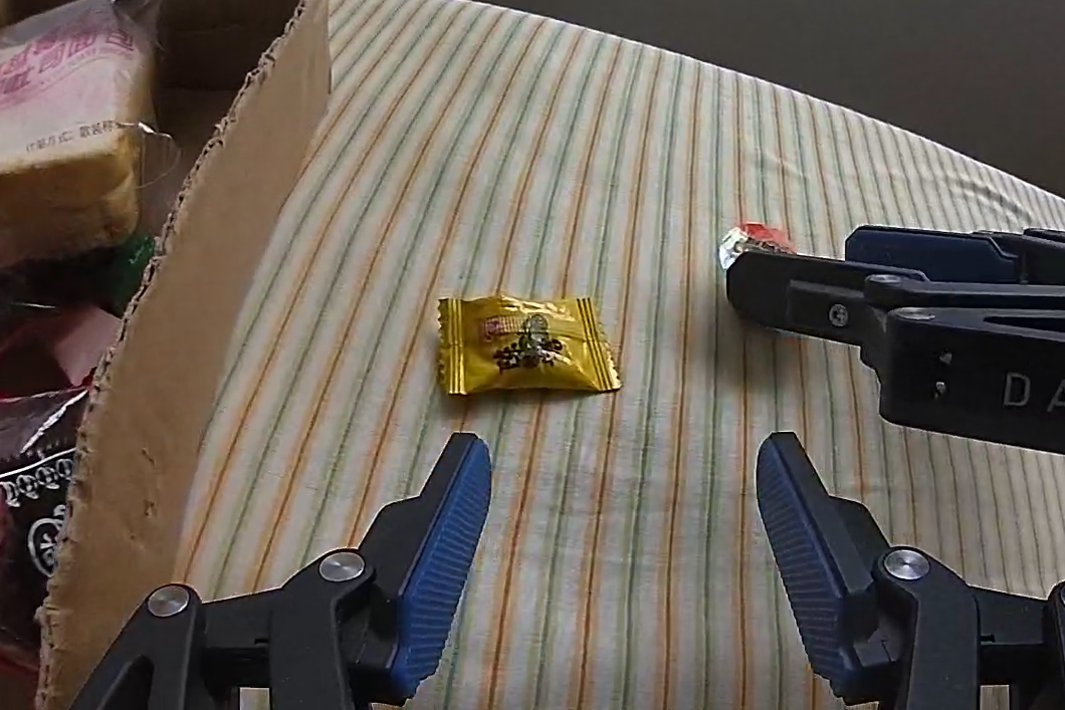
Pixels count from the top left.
From one end to the other, the yellow candy packet is roughly 4.5 cm.
In reality, the yellow candy packet is 2.3 cm wide.
From the lens, the yellow candy packet is about 15.2 cm away.
The z-distance from the camera to the cardboard box is 10.8 cm.
